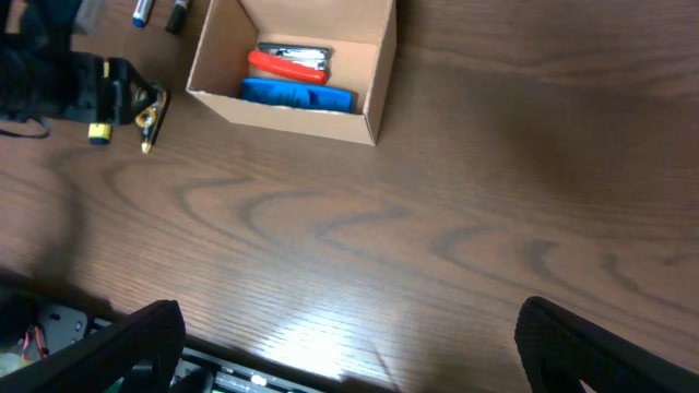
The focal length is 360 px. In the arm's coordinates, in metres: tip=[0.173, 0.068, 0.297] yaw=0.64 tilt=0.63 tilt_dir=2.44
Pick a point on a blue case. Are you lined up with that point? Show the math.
Blue case: at (270, 92)
Spot straight below the gripper: (391, 275)
Offset right in the image ≈ -0.140 m
Offset up in the image ≈ 0.214 m
Image right, in the arm's axes = (cos(yaw), sin(yaw)) = (cos(0.64), sin(0.64)) = (0.802, 0.597)
Image up, in the arm's axes = (-sin(yaw), cos(yaw)) = (-0.597, 0.802)
Move = offset right * image right + offset up * image up = -0.140 * (0.802, 0.597) + 0.214 * (-0.597, 0.802) = (-0.240, 0.088) m
New position = tip + move = (0.173, 0.068) + (-0.240, 0.088) = (-0.067, 0.156) m
Distance to move = sqrt((-0.240)^2 + 0.088^2) = 0.256 m
Lined up (within 0.02 m)? 0.256 >= 0.02, so no
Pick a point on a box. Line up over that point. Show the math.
Box: at (345, 26)
Spot straight below the gripper: (391, 275)
Offset right in the image ≈ -0.049 m
Offset up in the image ≈ 0.289 m
Image right, in the arm's axes = (cos(yaw), sin(yaw)) = (cos(0.64), sin(0.64)) = (0.802, 0.597)
Image up, in the arm's axes = (-sin(yaw), cos(yaw)) = (-0.597, 0.802)
Move = offset right * image right + offset up * image up = -0.049 * (0.802, 0.597) + 0.289 * (-0.597, 0.802) = (-0.212, 0.203) m
New position = tip + move = (0.173, 0.068) + (-0.212, 0.203) = (-0.039, 0.271) m
Distance to move = sqrt((-0.212)^2 + 0.203^2) = 0.294 m
Lined up before the move (within 0.02 m)? 0.294 >= 0.02, so no
